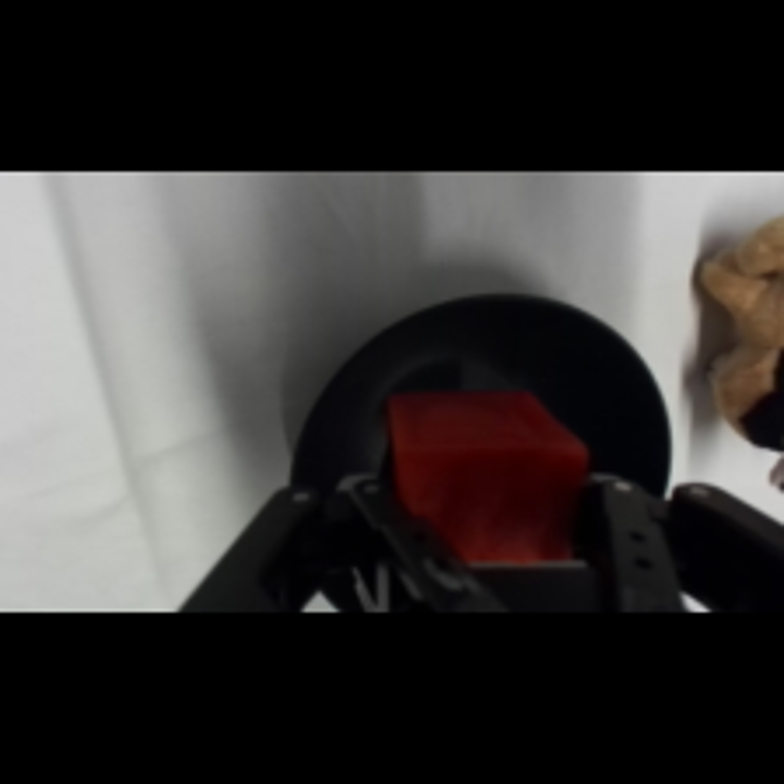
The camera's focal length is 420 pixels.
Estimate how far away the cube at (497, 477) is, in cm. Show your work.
True span ≈ 5.4 cm
Edges: (393, 477), (586, 477)
Span in the image = 586 - 393 = 193 px
Distance from the camera = focal length * true span / span in the image = 420 * 5.4 / 193 = 11.8 cm
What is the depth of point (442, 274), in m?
0.216
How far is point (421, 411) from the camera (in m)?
0.142
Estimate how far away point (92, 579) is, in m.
0.234
